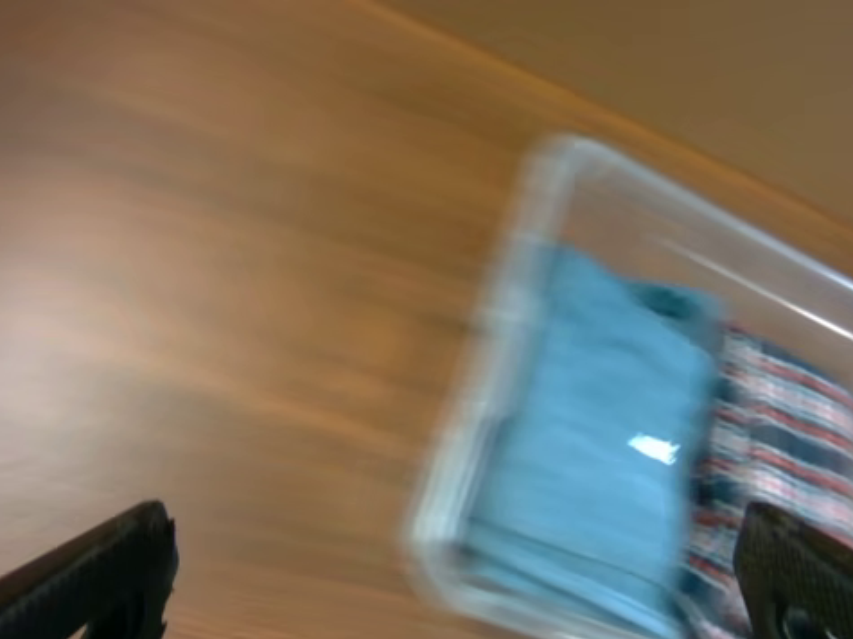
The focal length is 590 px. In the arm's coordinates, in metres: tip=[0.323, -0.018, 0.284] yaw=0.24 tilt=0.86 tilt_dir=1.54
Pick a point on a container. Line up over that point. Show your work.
Container: pixel (600, 205)
Spot straight below the gripper: (310, 540)
Error right in the image ≈ 0.159 m
Error up in the image ≈ 0.211 m
Image right, in the arm's axes = (cos(yaw), sin(yaw)) = (cos(0.24), sin(0.24)) = (0.971, 0.238)
Image up, in the arm's axes = (-sin(yaw), cos(yaw)) = (-0.238, 0.971)
Move = error right × image right + error up × image up = 0.159 × (0.971, 0.238) + 0.211 × (-0.238, 0.971) = (0.104, 0.243) m
New position = tip + move = (0.323, -0.018) + (0.104, 0.243) = (0.427, 0.225) m
Distance to move = √(0.104² + 0.243²) = 0.264 m
Lined up to begin with (within 0.02 m)? 0.264 ≥ 0.02, so no
